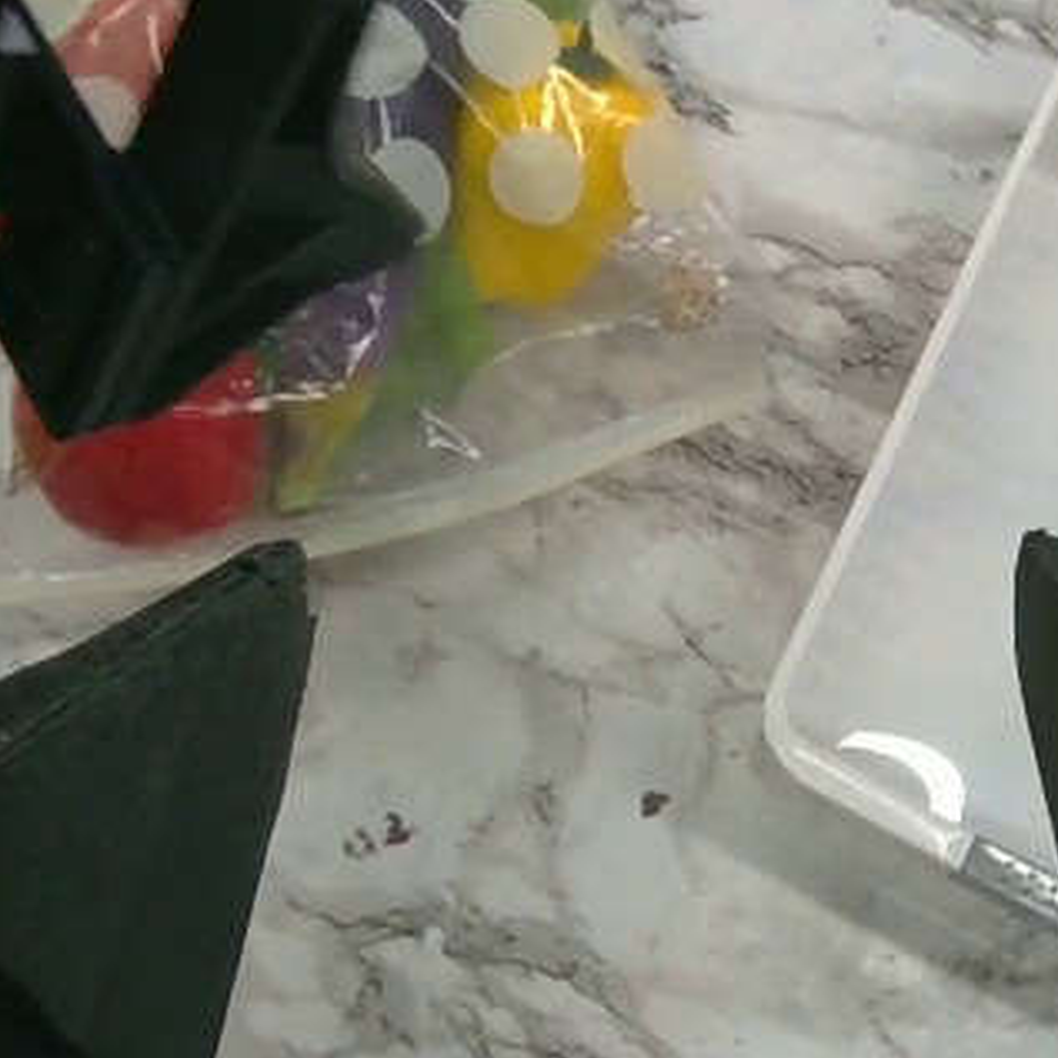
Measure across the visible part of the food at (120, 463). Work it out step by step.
True span ≈ 5.9 cm
Edges: (36, 478), (266, 439)
Span in pixels = sqrt((266 - 36)^2 + (478 - 439)^2) = 233 px
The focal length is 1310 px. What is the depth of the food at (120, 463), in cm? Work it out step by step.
Depth = focal length * true span / span in pixels = 1310 * 5.9 / 233 = 33.2 cm
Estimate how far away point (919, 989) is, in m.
0.401
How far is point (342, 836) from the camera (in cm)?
39.6
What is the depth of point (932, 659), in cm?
44.1
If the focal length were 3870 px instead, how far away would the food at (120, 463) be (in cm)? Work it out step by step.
Depth = focal length * true span / span in pixels = 3870 * 5.9 / 233 = 98.0 cm
